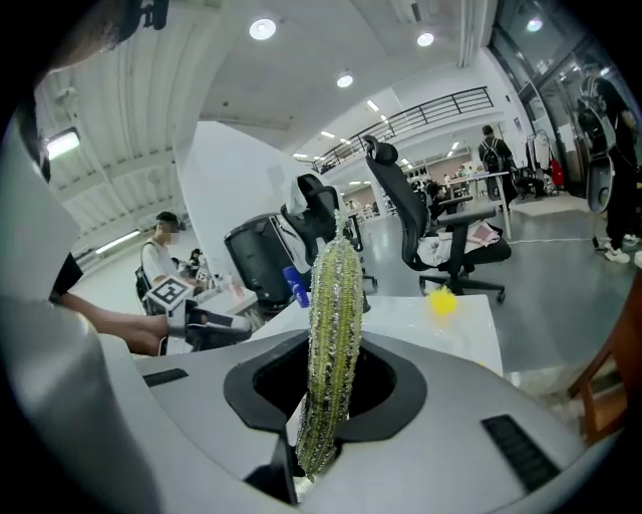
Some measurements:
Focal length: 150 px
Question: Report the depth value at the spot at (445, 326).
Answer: 279 millimetres.

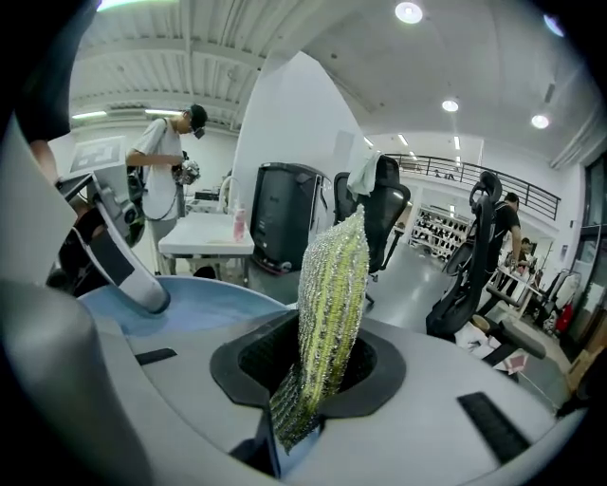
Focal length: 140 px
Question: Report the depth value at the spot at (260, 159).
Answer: 1371 millimetres.

